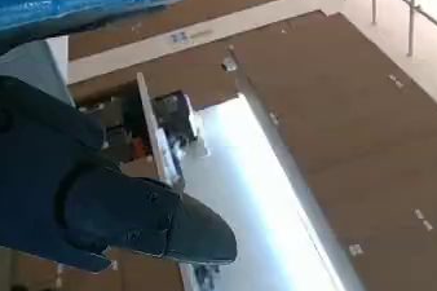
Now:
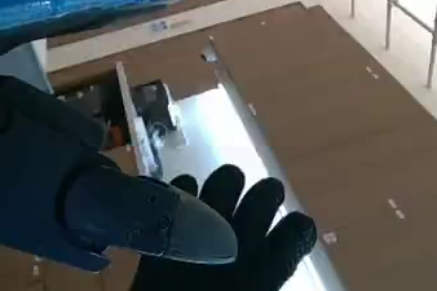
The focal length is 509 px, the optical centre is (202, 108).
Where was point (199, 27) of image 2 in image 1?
[219, 37]
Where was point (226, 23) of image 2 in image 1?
[246, 33]
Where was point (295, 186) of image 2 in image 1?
[318, 197]
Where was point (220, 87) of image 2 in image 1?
[240, 96]
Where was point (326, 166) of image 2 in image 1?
[350, 176]
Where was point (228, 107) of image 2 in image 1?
[249, 117]
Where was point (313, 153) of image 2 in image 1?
[336, 163]
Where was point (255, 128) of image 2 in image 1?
[277, 138]
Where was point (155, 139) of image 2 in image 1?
[177, 149]
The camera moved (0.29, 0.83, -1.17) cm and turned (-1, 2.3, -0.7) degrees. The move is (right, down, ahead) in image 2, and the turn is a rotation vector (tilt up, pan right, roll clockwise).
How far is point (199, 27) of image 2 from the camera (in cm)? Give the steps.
Same point in image 1: (219, 37)
Lens distortion: small
With the camera's turn undone = (219, 37) rotated by (1, -2.3, 0.7) degrees = (200, 28)
Shift in x = 200 − 199 = 1 px, too small to triangulate
Estimated depth ≈ 403.2 cm
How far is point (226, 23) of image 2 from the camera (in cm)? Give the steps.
Same point in image 1: (246, 33)
Lens distortion: small
With the camera's turn undone = (246, 33) rotated by (1, -2.3, 0.7) degrees = (227, 25)
Shift in y = 25 − 23 = 2 px, too small to triangulate
Estimated depth ≈ 396.1 cm
